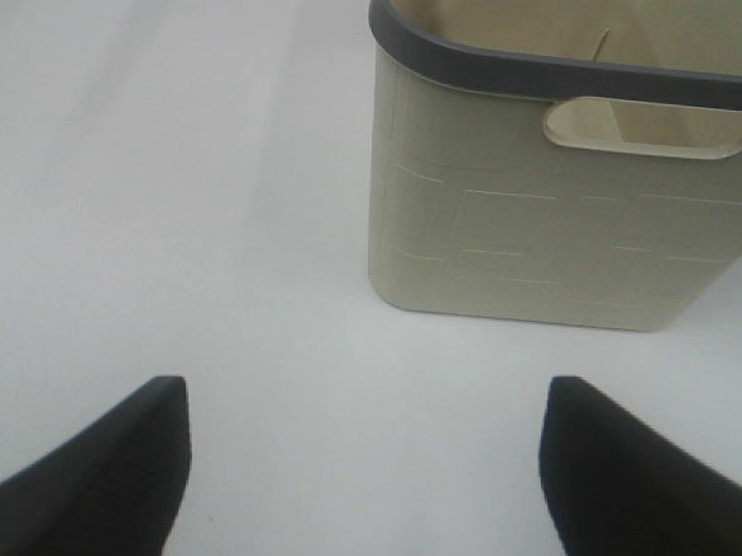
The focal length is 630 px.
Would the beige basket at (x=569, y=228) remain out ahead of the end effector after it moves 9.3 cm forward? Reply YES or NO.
YES
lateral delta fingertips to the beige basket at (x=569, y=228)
111 mm right, roughly.
